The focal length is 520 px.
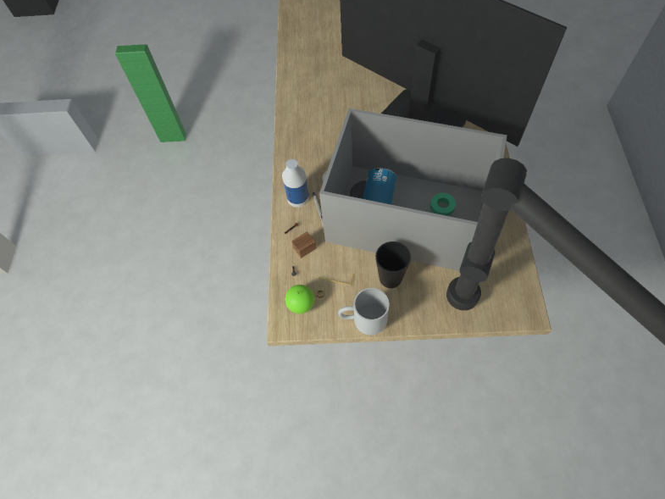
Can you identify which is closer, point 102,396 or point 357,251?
point 357,251

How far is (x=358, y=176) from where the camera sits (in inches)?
56.40

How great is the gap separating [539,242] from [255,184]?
1.272 m

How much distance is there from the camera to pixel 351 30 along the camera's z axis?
4.675 ft

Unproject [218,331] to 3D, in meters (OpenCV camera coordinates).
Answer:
(-0.454, 0.326, 2.047)

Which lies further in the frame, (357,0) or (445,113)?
(445,113)

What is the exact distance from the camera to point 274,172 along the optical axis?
145.7 centimetres

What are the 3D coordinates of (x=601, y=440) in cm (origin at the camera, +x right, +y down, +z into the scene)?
(93.3, 66.0, 178.9)

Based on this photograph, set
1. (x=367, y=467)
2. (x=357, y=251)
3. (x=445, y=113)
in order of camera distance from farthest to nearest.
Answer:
(x=367, y=467) > (x=445, y=113) > (x=357, y=251)

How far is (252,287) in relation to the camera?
6.995ft

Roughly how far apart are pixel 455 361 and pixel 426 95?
1028mm

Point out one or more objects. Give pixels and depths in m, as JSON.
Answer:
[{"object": "cup", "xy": [392, 261], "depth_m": 1.266}, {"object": "bottle", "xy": [296, 184], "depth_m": 1.306}, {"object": "can", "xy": [380, 185], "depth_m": 1.281}]

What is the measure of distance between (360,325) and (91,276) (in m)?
1.482

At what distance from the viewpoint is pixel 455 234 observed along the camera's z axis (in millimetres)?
1143

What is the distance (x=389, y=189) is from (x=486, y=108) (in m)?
0.327

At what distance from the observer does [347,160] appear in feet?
4.464

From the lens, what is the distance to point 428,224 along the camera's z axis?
113.7cm

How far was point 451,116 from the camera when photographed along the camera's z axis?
151.2cm
